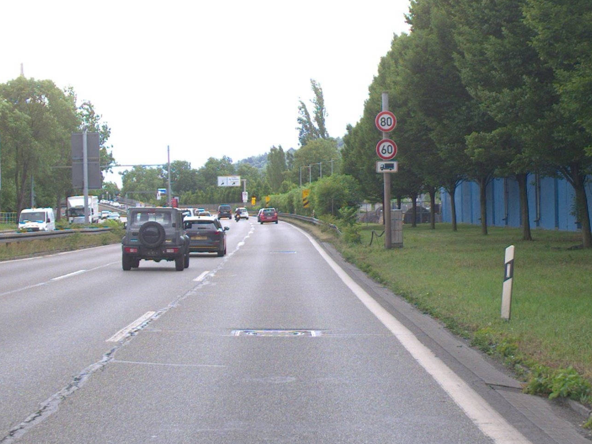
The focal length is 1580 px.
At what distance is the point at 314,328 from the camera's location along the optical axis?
2124 cm

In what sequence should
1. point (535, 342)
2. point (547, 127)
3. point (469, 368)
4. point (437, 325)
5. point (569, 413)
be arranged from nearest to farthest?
point (569, 413), point (469, 368), point (535, 342), point (437, 325), point (547, 127)

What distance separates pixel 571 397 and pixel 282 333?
26.5ft

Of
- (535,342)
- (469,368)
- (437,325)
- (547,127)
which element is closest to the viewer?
(469,368)

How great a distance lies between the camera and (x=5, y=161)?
53.7 m

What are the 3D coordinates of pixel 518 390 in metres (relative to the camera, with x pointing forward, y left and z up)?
(14.16, -1.99, -1.50)

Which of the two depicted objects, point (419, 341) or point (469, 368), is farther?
point (419, 341)

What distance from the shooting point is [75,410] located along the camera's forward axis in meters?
12.1

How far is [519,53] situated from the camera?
35.3m

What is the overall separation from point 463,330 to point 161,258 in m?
20.9

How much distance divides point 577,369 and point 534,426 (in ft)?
11.4

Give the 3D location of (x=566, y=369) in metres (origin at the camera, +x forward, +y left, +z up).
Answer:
(15.17, -2.59, -1.41)

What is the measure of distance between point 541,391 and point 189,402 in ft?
10.5

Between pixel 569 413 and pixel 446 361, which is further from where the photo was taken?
pixel 446 361

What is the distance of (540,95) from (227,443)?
1050 inches

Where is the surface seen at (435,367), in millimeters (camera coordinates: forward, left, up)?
(16046, -1415, -1462)

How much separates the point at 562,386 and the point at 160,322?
32.0 feet

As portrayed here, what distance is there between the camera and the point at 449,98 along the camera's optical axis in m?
49.6

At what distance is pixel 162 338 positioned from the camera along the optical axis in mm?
19310

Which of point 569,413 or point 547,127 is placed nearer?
point 569,413

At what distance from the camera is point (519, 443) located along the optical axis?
10686mm

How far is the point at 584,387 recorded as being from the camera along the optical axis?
12883mm

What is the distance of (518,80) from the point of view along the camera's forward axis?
36.2m
